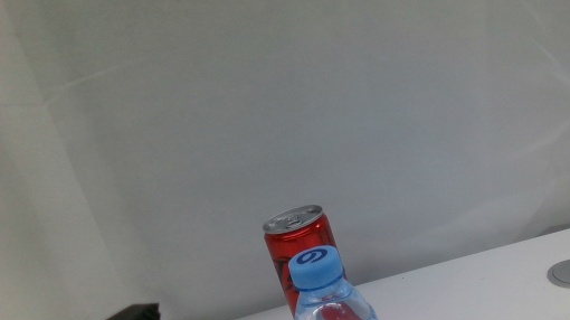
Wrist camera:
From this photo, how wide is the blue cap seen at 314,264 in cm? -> 3.0 centimetres.
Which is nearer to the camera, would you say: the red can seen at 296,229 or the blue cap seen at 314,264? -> The blue cap.
